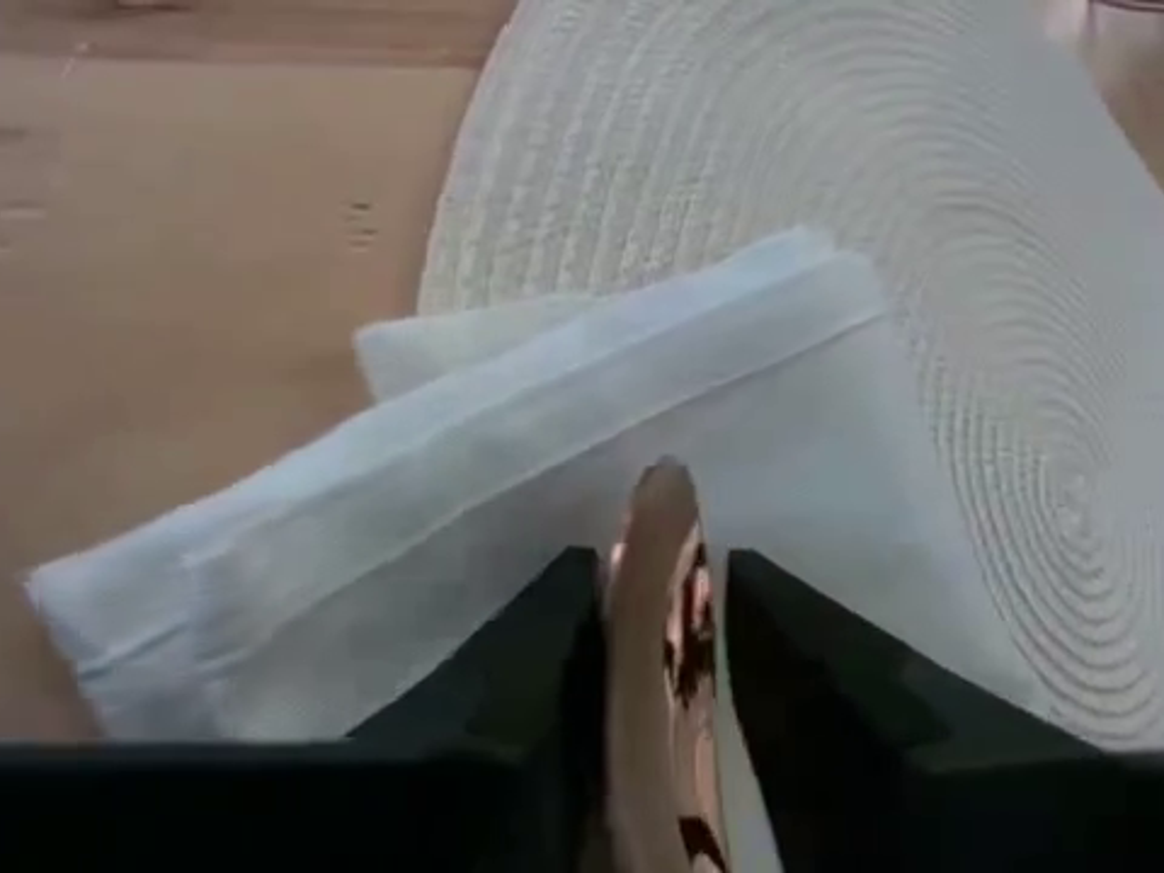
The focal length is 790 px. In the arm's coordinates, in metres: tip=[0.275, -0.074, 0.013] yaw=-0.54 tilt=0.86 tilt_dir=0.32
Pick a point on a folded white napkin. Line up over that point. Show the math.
Folded white napkin: pixel (461, 546)
Going straight down, the gripper lands at: (592, 587)
Gap right in the picture ≈ -0.025 m
Gap up in the picture ≈ 0.003 m
Picture right, in the arm's axes = (cos(yaw), sin(yaw)) = (cos(-0.54), sin(-0.54)) = (0.858, -0.514)
Picture up, in the arm's axes = (-sin(yaw), cos(yaw)) = (0.514, 0.858)
Move = gap right × picture right + gap up × picture up = -0.025 × (0.858, -0.514) + 0.003 × (0.514, 0.858) = (-0.020, 0.015) m
Target = tip + move = (0.275, -0.074) + (-0.020, 0.015) = (0.255, -0.059) m
Length of the move = √((-0.020)² + 0.015²) = 0.025 m
Lined up before moving (within 0.02 m)? 0.025 ≥ 0.02, so no
